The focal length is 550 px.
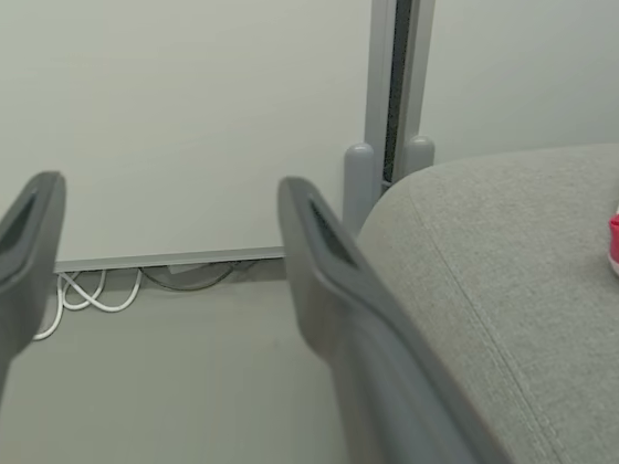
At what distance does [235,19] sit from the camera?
0.63 metres

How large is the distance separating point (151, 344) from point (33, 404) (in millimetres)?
176

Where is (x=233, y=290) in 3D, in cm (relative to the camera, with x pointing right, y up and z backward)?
(-12.1, -9.2, -87.7)

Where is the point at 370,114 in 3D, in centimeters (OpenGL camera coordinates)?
(8.0, 15.7, -74.6)

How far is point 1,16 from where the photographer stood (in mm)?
567

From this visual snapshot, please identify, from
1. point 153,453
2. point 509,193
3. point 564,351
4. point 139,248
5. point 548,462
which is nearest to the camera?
point 548,462

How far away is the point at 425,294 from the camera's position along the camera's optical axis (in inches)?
15.67

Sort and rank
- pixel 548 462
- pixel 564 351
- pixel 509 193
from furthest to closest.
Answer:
pixel 509 193 → pixel 564 351 → pixel 548 462

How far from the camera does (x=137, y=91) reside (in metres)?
0.66

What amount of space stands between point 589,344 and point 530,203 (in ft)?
0.43

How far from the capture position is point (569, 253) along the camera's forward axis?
0.37 m

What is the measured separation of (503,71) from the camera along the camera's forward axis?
754mm

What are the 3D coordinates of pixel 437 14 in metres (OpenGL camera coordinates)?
(0.156, 0.268, -0.692)

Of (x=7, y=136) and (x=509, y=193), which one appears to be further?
(x=7, y=136)

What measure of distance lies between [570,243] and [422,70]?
0.41 metres

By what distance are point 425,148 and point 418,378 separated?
2.443 ft

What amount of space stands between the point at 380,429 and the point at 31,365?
0.77 meters

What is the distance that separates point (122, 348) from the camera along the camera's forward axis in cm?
75.5

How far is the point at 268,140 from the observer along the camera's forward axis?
73.4 cm

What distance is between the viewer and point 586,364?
0.31m

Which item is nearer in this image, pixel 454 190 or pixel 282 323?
pixel 454 190

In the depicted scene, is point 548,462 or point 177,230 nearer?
point 548,462

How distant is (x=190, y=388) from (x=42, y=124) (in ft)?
1.30
